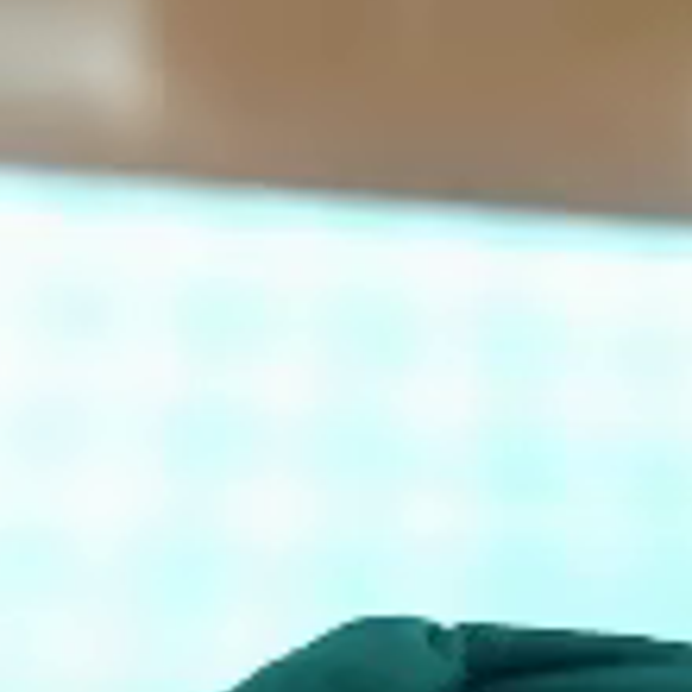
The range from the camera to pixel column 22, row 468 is 0.70 m.
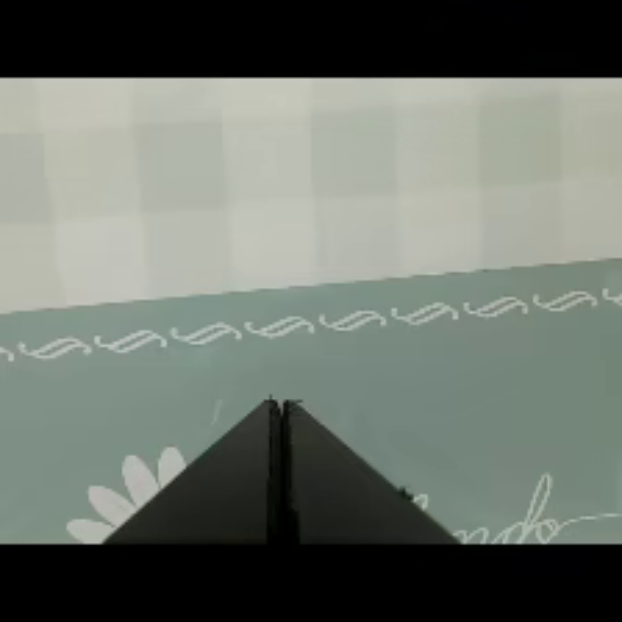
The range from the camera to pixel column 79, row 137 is 0.29 m.
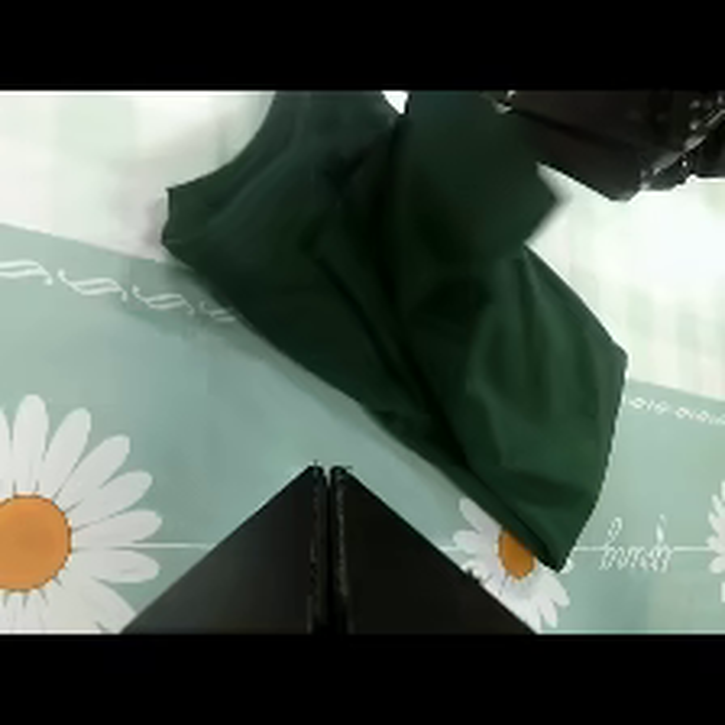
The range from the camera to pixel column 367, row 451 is 0.44 m.
